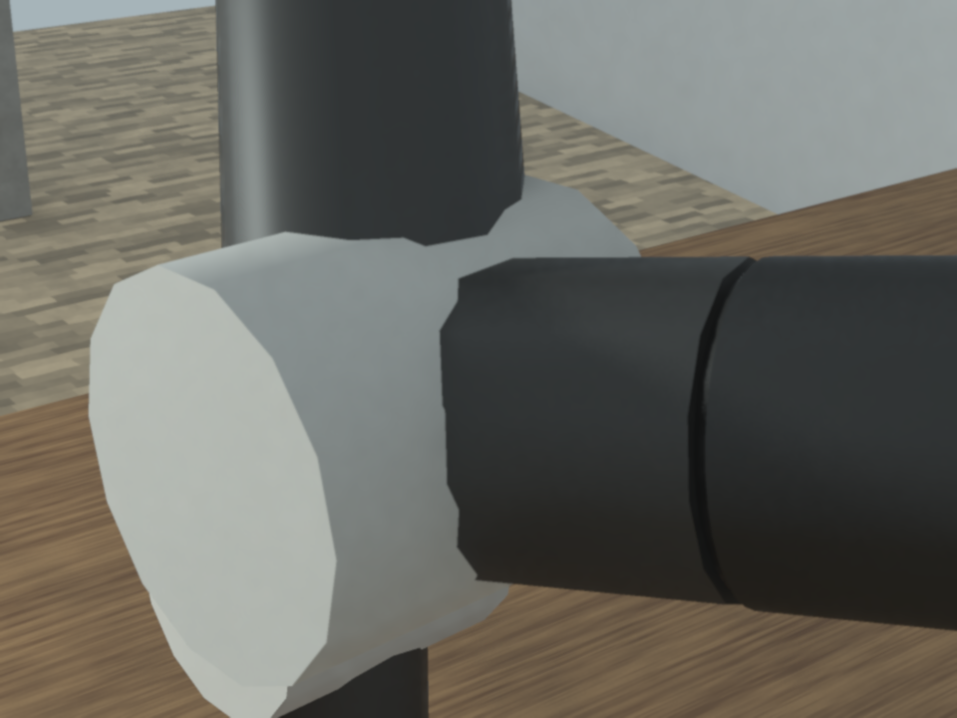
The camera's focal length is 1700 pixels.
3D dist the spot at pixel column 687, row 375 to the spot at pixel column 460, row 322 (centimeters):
4.2
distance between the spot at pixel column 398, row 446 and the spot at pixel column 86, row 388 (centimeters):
250.4
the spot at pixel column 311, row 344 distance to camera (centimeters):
26.5
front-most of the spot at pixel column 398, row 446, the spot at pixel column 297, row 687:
spot at pixel column 398, row 446
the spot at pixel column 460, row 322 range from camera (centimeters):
27.9
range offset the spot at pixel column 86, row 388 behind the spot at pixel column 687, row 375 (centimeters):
244.0
